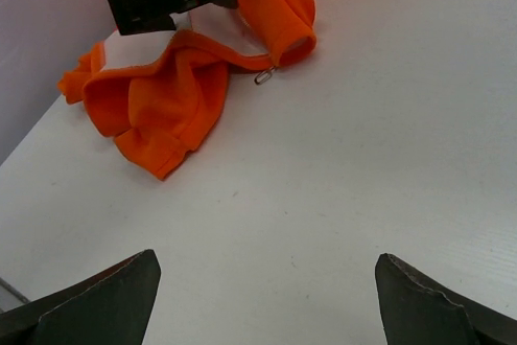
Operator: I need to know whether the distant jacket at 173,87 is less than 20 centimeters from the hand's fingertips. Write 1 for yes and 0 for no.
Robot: 0
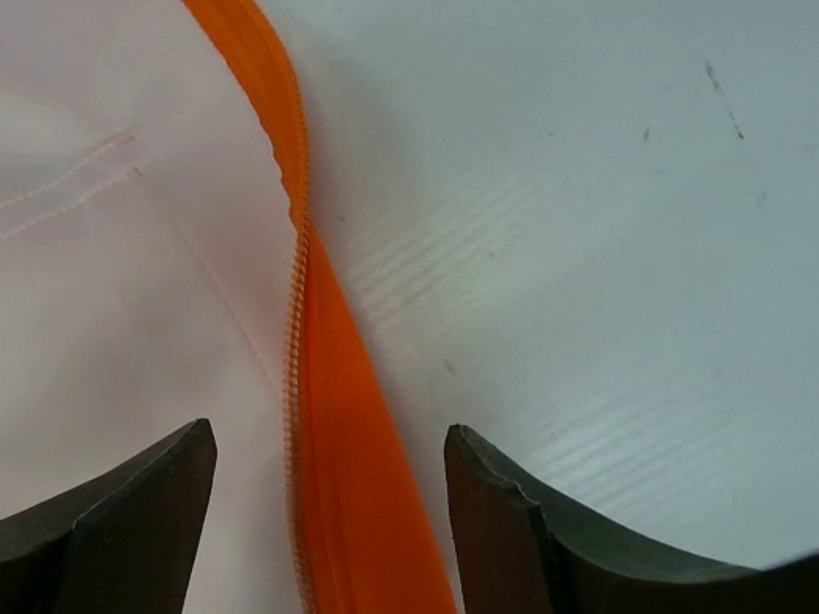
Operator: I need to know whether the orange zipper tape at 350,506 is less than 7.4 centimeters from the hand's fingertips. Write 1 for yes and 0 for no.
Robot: 1
